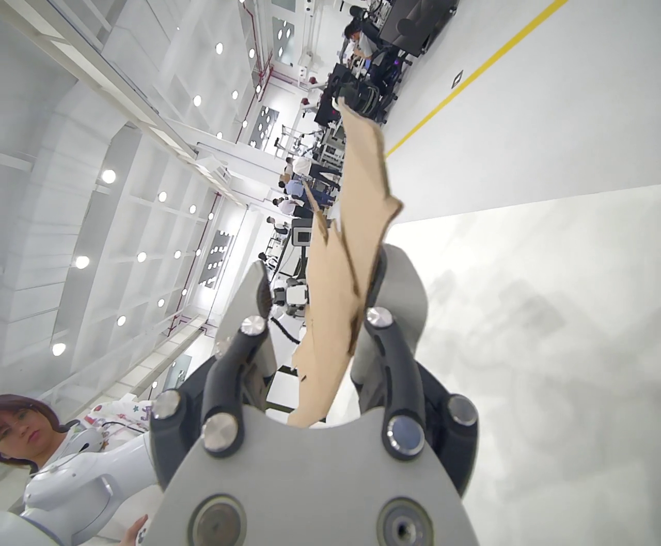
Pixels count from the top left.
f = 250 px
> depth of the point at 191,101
Its depth is about 4.825 metres.
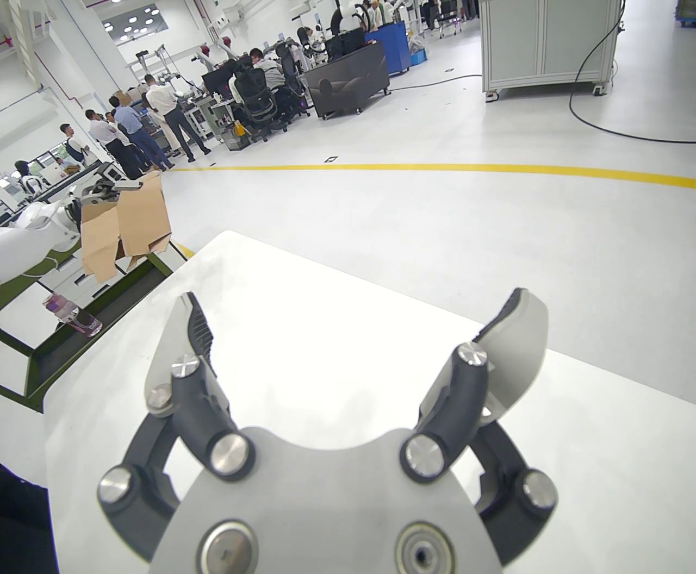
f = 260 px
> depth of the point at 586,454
Its depth is about 0.204 metres.
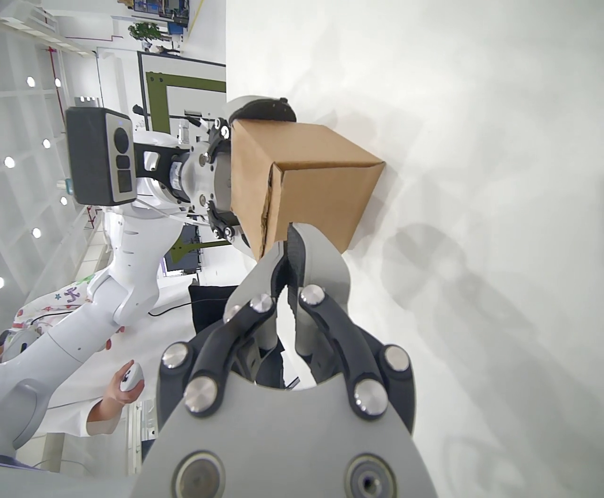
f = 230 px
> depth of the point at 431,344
Its depth is about 0.134 metres.
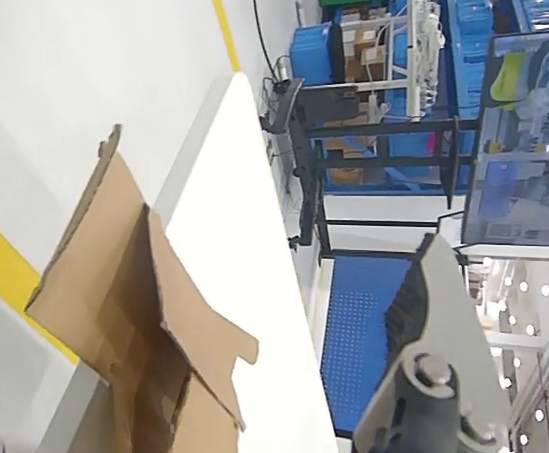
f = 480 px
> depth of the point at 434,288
Its depth is about 0.111 metres.
